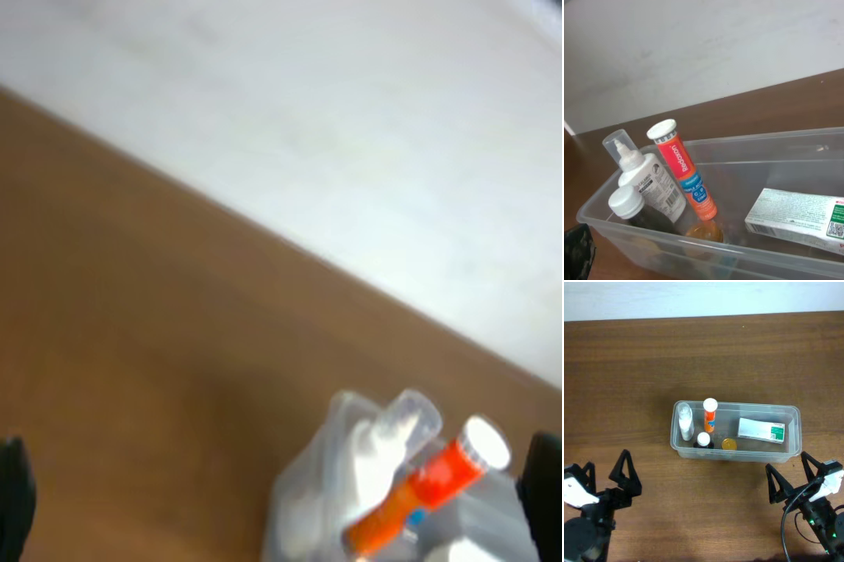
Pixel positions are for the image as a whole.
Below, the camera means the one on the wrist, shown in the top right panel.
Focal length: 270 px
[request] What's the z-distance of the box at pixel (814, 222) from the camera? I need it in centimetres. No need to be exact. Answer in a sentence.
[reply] In this image, the depth of the box at pixel (814, 222) is roughly 24cm.
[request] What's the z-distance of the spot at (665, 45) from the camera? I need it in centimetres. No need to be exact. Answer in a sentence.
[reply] In this image, the depth of the spot at (665, 45) is roughly 69cm.
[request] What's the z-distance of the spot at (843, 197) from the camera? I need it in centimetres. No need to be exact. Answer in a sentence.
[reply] In this image, the depth of the spot at (843, 197) is roughly 24cm.
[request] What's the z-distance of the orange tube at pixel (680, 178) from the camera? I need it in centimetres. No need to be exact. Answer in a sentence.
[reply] In this image, the depth of the orange tube at pixel (680, 178) is roughly 32cm.
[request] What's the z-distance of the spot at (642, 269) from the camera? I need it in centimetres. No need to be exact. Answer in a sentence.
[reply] In this image, the depth of the spot at (642, 269) is roughly 33cm.
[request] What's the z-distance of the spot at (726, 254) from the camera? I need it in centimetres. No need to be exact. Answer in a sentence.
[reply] In this image, the depth of the spot at (726, 254) is roughly 18cm.
